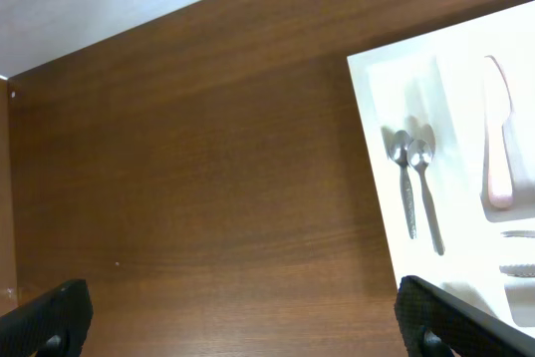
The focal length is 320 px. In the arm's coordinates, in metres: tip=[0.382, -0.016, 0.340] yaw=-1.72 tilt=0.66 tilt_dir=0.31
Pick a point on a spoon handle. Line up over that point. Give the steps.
Spoon handle: pixel (405, 182)
Where the gripper would land: (331, 237)
Offset right in the image ~ 0.092 m
Offset up in the image ~ 0.068 m
Image right, in the arm's axes = (cos(yaw), sin(yaw)) = (cos(-1.72), sin(-1.72)) = (-0.149, -0.989)
Image up, in the arm's axes = (-sin(yaw), cos(yaw)) = (0.989, -0.149)
Move = offset right * image right + offset up * image up = 0.092 * (-0.149, -0.989) + 0.068 * (0.989, -0.149) = (0.054, -0.101) m
Goal = tip + move = (0.382, -0.016) + (0.054, -0.101) = (0.436, -0.117) m
Distance to move = sqrt(0.054**2 + (-0.101)**2) = 0.115 m
Lined up to begin with (within 0.02 m)? 0.115 >= 0.02, so no
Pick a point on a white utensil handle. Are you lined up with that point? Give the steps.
White utensil handle: pixel (500, 184)
Where the gripper would land: (331, 237)
Offset right in the image ~ 0.191 m
Offset up in the image ~ 0.063 m
Image right, in the arm's axes = (cos(yaw), sin(yaw)) = (cos(-1.72), sin(-1.72)) = (-0.149, -0.989)
Image up, in the arm's axes = (-sin(yaw), cos(yaw)) = (0.989, -0.149)
Move = offset right * image right + offset up * image up = 0.191 * (-0.149, -0.989) + 0.063 * (0.989, -0.149) = (0.034, -0.198) m
Goal = tip + move = (0.382, -0.016) + (0.034, -0.198) = (0.416, -0.214) m
Distance to move = sqrt(0.034**2 + (-0.198)**2) = 0.201 m
Lined up (within 0.02 m)? 0.201 >= 0.02, so no
